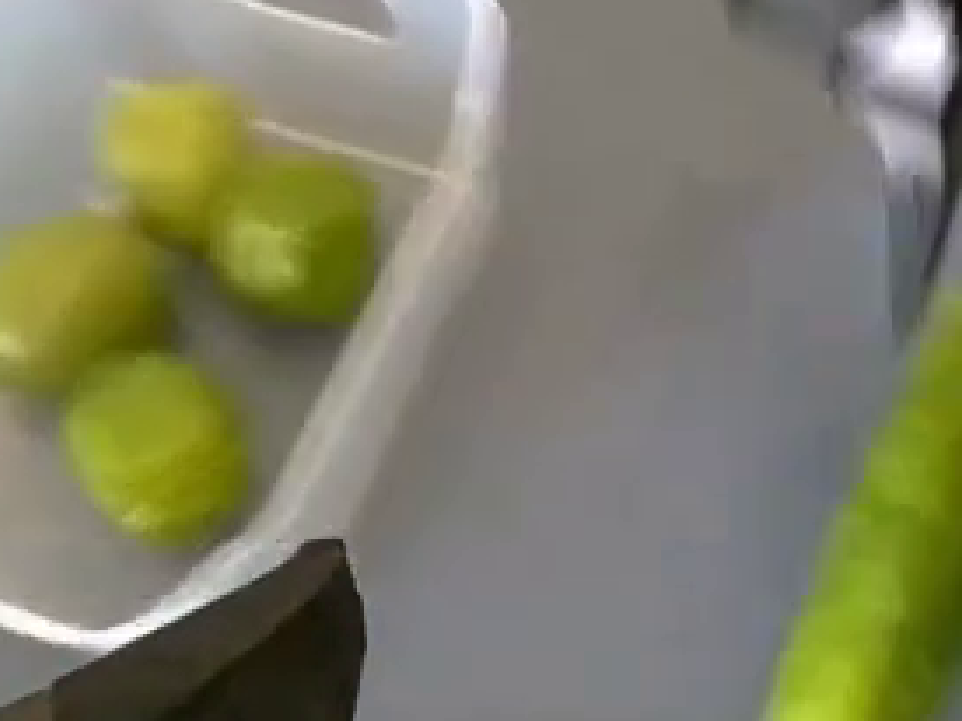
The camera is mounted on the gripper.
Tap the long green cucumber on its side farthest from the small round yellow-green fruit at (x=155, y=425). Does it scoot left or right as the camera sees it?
left
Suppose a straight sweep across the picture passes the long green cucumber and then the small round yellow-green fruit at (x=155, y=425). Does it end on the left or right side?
left
